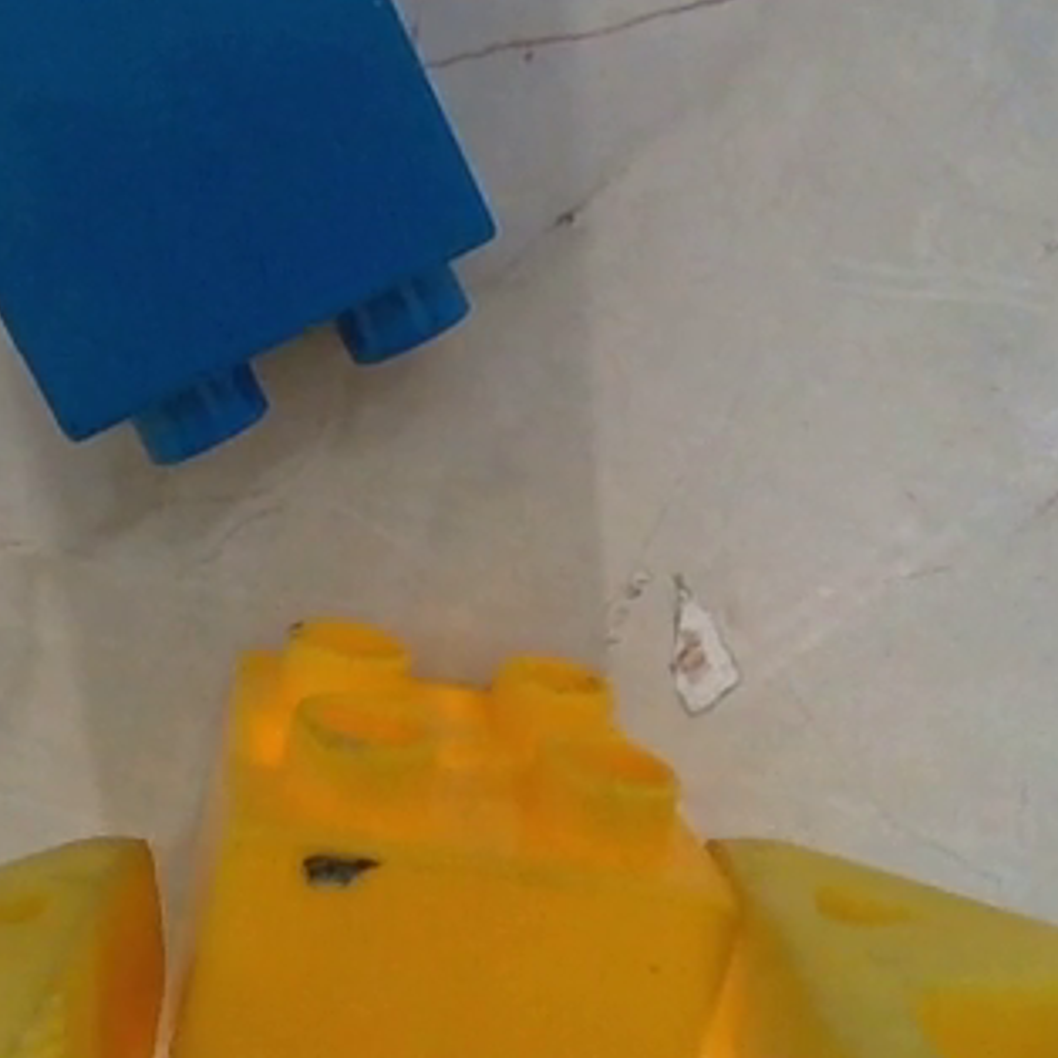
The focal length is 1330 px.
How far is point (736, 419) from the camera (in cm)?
10.7
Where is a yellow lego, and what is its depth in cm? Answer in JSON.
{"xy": [446, 931], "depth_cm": 7.7}
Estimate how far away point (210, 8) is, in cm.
8.3
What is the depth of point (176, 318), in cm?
8.6
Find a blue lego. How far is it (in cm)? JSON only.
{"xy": [139, 55], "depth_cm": 8.2}
